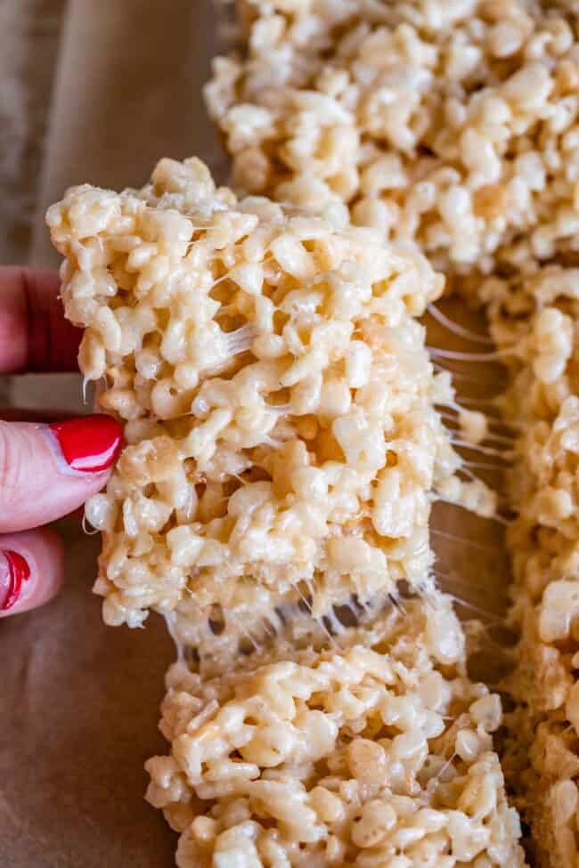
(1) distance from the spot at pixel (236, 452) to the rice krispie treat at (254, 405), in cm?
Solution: 1.1 cm
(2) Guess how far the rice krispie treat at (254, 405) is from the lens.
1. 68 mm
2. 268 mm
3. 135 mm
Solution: 2. 268 mm
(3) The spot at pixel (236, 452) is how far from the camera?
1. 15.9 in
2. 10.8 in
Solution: 2. 10.8 in
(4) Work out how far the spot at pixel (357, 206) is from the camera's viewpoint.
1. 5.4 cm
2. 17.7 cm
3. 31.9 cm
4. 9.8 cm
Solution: 3. 31.9 cm
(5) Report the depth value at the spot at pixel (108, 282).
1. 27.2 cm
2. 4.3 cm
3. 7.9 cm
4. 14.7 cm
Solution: 1. 27.2 cm
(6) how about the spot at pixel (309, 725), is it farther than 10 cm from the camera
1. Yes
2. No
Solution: 1. Yes
